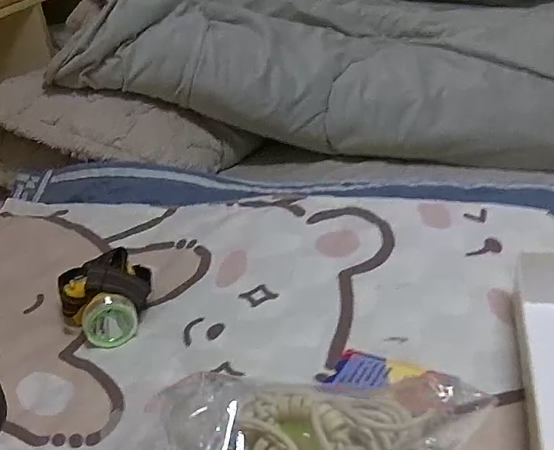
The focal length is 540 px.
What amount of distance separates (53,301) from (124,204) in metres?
0.17

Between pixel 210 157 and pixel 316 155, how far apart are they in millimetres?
153

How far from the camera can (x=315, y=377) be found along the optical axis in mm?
396

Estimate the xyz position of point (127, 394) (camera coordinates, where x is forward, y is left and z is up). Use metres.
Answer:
(0.413, 0.124, -0.133)

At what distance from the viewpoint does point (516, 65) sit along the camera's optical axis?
691mm

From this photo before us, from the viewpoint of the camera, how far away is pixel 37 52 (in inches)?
40.61

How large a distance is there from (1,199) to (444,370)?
2.395 feet

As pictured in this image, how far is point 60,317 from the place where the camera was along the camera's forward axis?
521mm

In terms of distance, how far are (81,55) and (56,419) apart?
1.634ft

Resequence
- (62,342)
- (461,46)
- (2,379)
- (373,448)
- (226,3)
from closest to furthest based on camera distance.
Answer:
(373,448) → (2,379) → (62,342) → (461,46) → (226,3)

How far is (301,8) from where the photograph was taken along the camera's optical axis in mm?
825

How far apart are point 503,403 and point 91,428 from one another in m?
0.31

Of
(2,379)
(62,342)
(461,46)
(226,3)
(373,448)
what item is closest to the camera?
(373,448)

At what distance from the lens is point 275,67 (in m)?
0.73

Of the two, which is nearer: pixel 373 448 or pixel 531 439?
pixel 373 448

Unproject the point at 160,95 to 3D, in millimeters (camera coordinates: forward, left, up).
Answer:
(742, 162, 187)

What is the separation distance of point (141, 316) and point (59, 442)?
16.2 cm

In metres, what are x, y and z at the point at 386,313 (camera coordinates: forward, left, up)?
(0.443, -0.091, -0.073)

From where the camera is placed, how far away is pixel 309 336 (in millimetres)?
438

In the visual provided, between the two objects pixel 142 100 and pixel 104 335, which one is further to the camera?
pixel 142 100

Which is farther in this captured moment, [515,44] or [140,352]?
[515,44]

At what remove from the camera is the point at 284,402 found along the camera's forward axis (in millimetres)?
143

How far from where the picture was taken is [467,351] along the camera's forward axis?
0.40m
